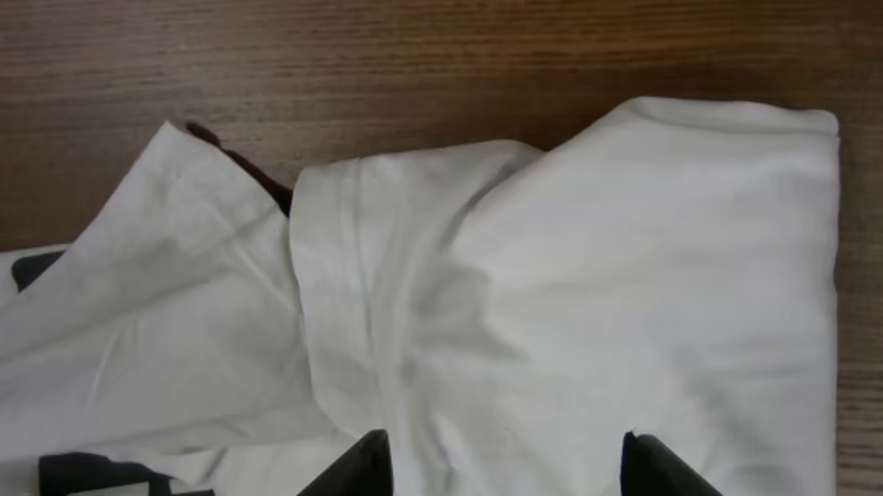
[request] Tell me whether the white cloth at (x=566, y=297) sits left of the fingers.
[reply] No
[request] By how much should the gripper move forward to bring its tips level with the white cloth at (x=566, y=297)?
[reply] Approx. 0.097 metres
